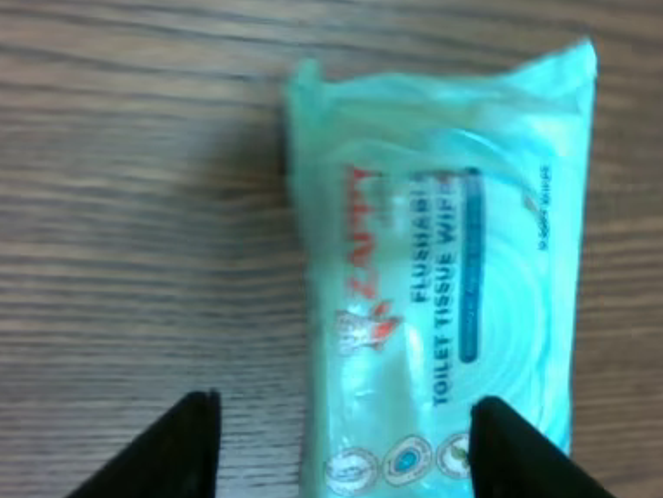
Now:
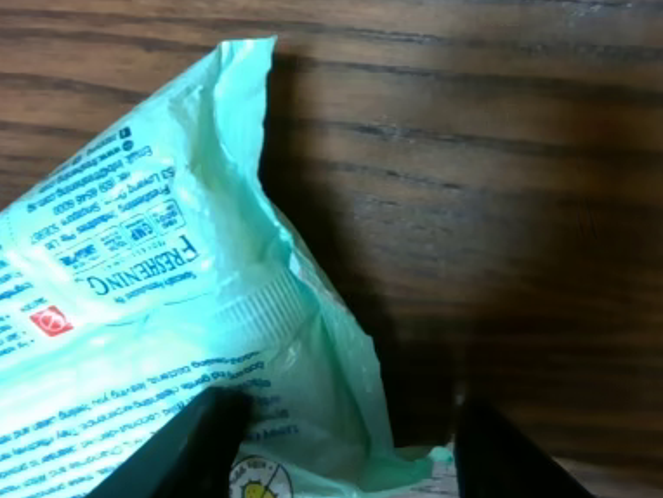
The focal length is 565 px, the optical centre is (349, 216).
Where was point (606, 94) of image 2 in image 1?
[378, 55]
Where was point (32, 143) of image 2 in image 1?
out of view
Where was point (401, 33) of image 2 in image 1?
[260, 18]
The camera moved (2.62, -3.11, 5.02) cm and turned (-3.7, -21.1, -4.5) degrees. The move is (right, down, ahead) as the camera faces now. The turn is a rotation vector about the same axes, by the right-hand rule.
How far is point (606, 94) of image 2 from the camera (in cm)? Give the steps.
Match in image 1: (378, 55)
Lens distortion: small
Without the rotation = (378, 55) rotated by (3.7, 21.1, 4.5) degrees = (621, 8)
Disparity in y = 8 − 94 = -86 px
Pixels from centre = 8 − 216 = -208 px
Depth = (focal length × move down − pixels from centre × move ahead) / disparity = (565 × (-3.11) − (-208) × 5.02) / (-86) = (-1757.15 − (-1044.16)) / (-86) = -712.99 / (-86) = 8.3 cm
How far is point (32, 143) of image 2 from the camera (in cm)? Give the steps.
Match in image 1: out of view, so can't triangulate
Estimated depth ≈ 11.2 cm
